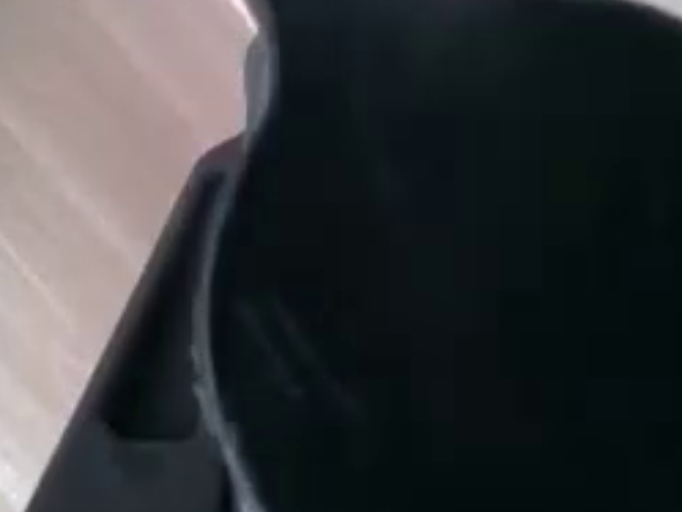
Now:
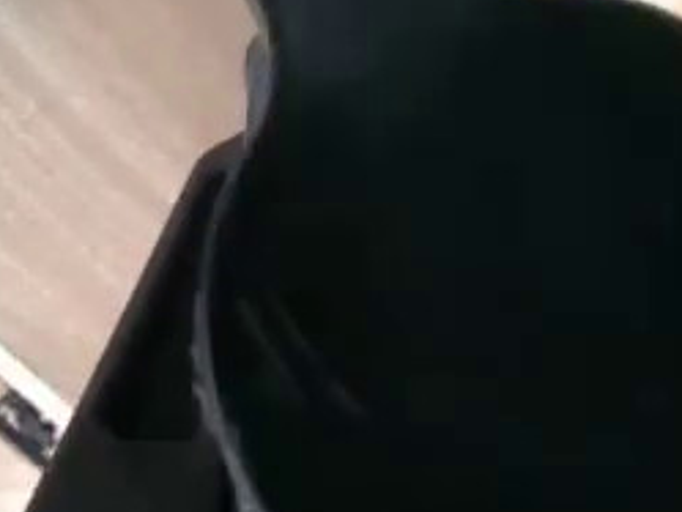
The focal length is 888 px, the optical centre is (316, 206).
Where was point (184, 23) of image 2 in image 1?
[82, 313]
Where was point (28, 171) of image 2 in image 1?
out of view
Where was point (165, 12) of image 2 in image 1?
[60, 302]
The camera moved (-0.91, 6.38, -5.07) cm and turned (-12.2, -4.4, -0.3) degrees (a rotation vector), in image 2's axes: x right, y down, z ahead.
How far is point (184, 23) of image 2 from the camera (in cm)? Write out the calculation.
In image 1: (82, 313)
Lens distortion: small
With the camera's turn undone = (82, 313) rotated by (12.2, 4.4, 0.3) degrees = (154, 122)
Parallax in y = 122 − 23 = 99 px
Pixels from centre = 122 − 206 = -84 px
Depth = (focal length × move down − pixels from centre × move ahead) / parallax = (888 × 6.38 − (-84) × (-5.07)) / 99 = (5665.44 − 425.88) / 99 = 5239.56 / 99 = 52.9 cm
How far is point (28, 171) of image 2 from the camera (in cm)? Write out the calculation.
In image 1: out of view, so can't triangulate
Estimated depth ≈ 44.0 cm
